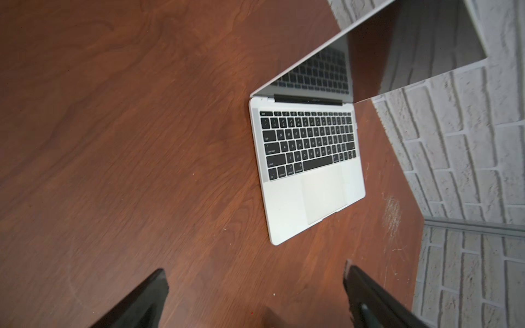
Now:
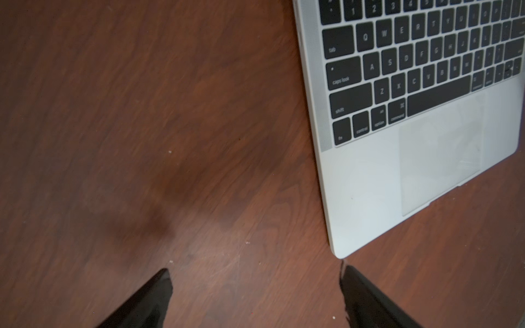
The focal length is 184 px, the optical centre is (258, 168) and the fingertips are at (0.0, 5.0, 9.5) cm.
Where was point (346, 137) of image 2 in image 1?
[274, 177]
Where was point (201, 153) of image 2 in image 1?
[207, 176]
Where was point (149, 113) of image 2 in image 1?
[187, 156]
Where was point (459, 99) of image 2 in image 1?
[328, 165]
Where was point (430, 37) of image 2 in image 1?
[309, 137]
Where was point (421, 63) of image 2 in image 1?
[307, 148]
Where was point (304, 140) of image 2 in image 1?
[255, 176]
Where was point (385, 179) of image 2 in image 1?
[296, 201]
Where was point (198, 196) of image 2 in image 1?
[202, 198]
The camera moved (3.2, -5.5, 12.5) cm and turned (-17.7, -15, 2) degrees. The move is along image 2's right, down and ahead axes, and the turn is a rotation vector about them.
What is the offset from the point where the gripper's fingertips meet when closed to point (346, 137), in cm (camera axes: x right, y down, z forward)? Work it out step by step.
In image 1: (274, 177)
Lens distortion: small, but non-square pixels can throw off triangulation
Depth ≈ 14.3 cm
Right of the camera = (x - centre x) · depth / focal length = (346 - 258) · 14.3 / 184 = 6.8 cm
Down from the camera = (y - centre y) · depth / focal length = (137 - 168) · 14.3 / 184 = -2.4 cm
From the fingertips = (right, down, depth) - fingertips = (6.8, -2.4, 14.3) - (0.0, 5.0, 9.5) = (6.8, -7.4, 4.8) cm
Would closing now pinch that exact spot? no
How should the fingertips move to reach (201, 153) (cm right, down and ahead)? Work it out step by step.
In image 1: (207, 176)
Lens distortion: small
Corrected for the turn = (207, 176) rotated by (17.7, 15, -2) degrees = (255, 119)
Shift in x = 255 - 201 = 54 px
Pixels from centre = 255 - 258 = -3 px
Depth = (focal length · move right - pixels from centre · move ahead) / shift = (184 · 3.2 - (-3) · 12.5) / 54 = (588.8 - (-37.5)) / 54 = 626.3 / 54 = 11.6 cm
Right of the camera = (x - centre x) · depth / focal length = (201 - 258) · 11.6 / 184 = -3.6 cm
Down from the camera = (y - centre y) · depth / focal length = (153 - 168) · 11.6 / 184 = -0.9 cm
From the fingertips = (right, down, depth) - fingertips = (-3.6, -0.9, 11.6) - (0.0, 5.0, 9.5) = (-3.6, -5.9, 2.1) cm
Would closing now pinch that exact spot? no
